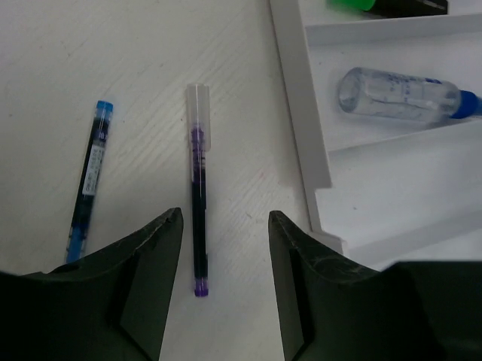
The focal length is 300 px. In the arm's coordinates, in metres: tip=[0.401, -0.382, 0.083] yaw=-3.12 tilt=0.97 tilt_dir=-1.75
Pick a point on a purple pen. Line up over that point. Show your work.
Purple pen: at (199, 226)
Where the gripper would land: (206, 212)
Error right in the picture: about -0.005 m
Error up in the picture: about -0.009 m
Picture right, in the arm's axes = (cos(yaw), sin(yaw)) = (cos(-3.12), sin(-3.12)) = (-1.000, -0.022)
Picture up, in the arm's axes = (-sin(yaw), cos(yaw)) = (0.022, -1.000)
Move = error right * picture right + error up * picture up = -0.005 * (-1.000, -0.022) + (-0.009) * (0.022, -1.000) = (0.005, 0.009) m
Target = tip + move = (0.401, -0.382) + (0.005, 0.009) = (0.406, -0.373) m
Distance to move = sqrt(0.005^2 + 0.009^2) = 0.010 m
Lined up before moving (within 0.02 m)? 0.010 < 0.02, so yes
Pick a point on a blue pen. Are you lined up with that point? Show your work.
Blue pen: at (89, 184)
Where the gripper would land: (206, 212)
Error right in the picture: about -0.073 m
Error up in the picture: about 0.018 m
Picture right, in the arm's axes = (cos(yaw), sin(yaw)) = (cos(-3.12), sin(-3.12)) = (-1.000, -0.022)
Picture up, in the arm's axes = (-sin(yaw), cos(yaw)) = (0.022, -1.000)
Move = error right * picture right + error up * picture up = -0.073 * (-1.000, -0.022) + 0.018 * (0.022, -1.000) = (0.073, -0.016) m
Target = tip + move = (0.401, -0.382) + (0.073, -0.016) = (0.474, -0.398) m
Distance to move = sqrt(0.073^2 + (-0.016)^2) = 0.075 m
Lined up (within 0.02 m)? 0.075 >= 0.02, so no
